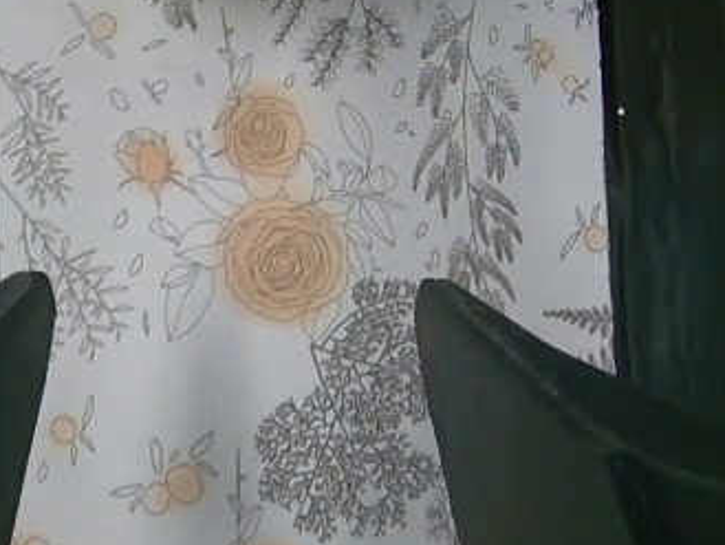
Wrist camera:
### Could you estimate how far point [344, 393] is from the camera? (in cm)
about 28.5 cm

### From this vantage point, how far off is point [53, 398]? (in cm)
about 27.0 cm

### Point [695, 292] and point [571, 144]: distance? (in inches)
about 2.5 in

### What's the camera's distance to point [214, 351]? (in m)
about 0.278 m

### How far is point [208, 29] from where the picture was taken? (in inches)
about 11.0 in

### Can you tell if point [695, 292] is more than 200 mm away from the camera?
yes

